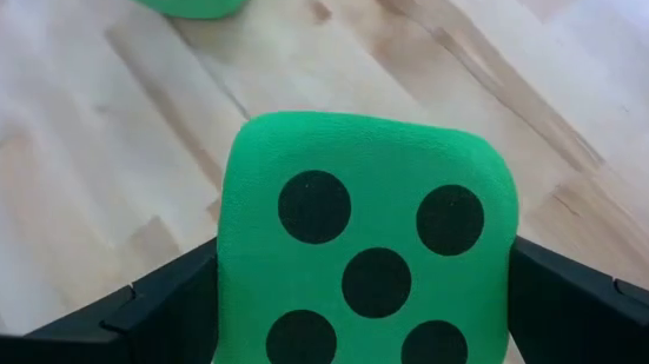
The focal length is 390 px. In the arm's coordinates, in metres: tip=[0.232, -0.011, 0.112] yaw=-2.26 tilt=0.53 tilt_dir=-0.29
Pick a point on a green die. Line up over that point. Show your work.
Green die: at (370, 220)
Spot straight below the gripper: (369, 255)
Gap right in the picture ≈ 0.002 m
Gap up in the picture ≈ 0.008 m
Picture right, in the arm's axes = (cos(yaw), sin(yaw)) = (cos(-2.26), sin(-2.26)) = (-0.636, -0.772)
Picture up, in the arm's axes = (-sin(yaw), cos(yaw)) = (0.772, -0.636)
Move = gap right · picture right + gap up · picture up = 0.002 · (-0.636, -0.772) + 0.008 · (0.772, -0.636) = (0.005, -0.007) m
New position = tip + move = (0.232, -0.011) + (0.005, -0.007) = (0.237, -0.018) m
Length of the move = √(0.005² + (-0.007)²) = 0.009 m
Lined up before the move (within 0.02 m)? 0.009 < 0.02, so yes
